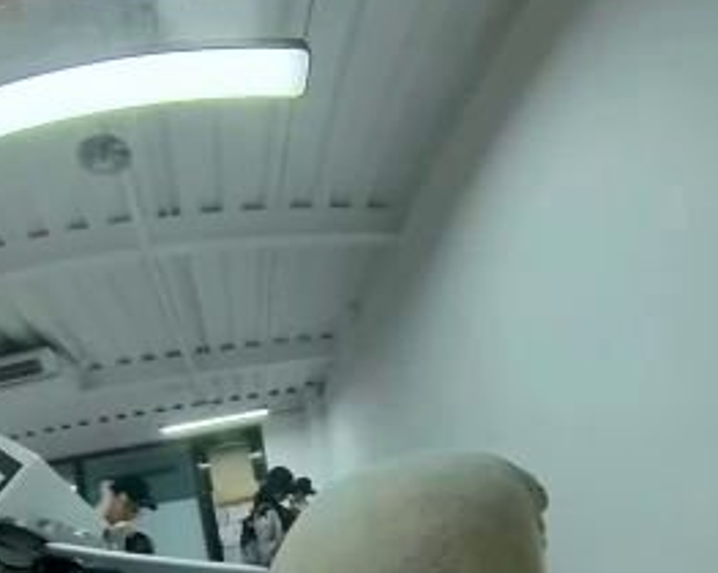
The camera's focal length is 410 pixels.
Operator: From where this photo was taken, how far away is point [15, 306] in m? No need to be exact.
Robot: 2.5 m.
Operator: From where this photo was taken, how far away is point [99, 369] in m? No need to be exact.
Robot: 3.5 m.
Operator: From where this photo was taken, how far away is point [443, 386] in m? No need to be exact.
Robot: 2.1 m.
